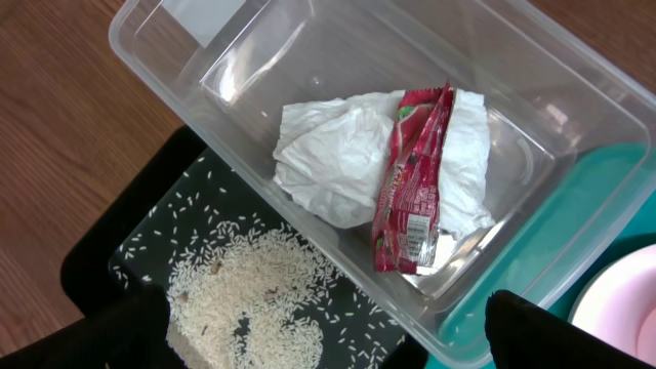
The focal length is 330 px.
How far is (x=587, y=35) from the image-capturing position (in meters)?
0.285

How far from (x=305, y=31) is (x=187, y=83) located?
121mm

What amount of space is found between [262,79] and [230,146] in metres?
0.123

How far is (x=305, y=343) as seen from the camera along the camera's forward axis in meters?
0.289

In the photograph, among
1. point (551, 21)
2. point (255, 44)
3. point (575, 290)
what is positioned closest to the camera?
point (551, 21)

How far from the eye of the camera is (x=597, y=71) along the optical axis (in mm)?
186

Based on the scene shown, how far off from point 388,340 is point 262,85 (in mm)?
254

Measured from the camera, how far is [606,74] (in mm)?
183

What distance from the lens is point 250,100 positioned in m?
0.310

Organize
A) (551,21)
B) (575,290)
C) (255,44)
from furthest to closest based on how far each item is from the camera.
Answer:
(255,44), (575,290), (551,21)

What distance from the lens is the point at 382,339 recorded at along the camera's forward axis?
0.283 meters

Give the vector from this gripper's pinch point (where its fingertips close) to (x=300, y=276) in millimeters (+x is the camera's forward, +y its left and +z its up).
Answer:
(199, 24, -47)

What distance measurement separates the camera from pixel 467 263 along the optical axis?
27.4 cm

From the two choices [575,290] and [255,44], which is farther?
[255,44]

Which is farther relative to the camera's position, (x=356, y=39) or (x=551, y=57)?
(x=356, y=39)

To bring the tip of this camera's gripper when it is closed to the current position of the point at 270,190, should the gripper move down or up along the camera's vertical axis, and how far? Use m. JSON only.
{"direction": "up", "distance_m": 0.031}

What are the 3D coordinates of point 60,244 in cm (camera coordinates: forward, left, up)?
(32.9, 26.7, -5.9)

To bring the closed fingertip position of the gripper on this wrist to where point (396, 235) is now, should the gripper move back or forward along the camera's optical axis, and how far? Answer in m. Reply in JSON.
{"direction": "forward", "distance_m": 0.132}

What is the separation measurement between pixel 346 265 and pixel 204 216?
170 millimetres

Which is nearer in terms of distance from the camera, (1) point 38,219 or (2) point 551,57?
(2) point 551,57

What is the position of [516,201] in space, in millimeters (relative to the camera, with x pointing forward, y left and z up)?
(275, -155, -13)

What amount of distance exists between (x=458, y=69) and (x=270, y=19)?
0.179m

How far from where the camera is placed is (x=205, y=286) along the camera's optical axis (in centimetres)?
30.2

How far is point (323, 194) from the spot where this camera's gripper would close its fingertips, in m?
0.144

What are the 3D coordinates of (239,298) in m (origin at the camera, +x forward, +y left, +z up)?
(0.297, 0.080, -0.102)

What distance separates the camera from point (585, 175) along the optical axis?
26.4 centimetres

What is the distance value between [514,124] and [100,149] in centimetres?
38.9
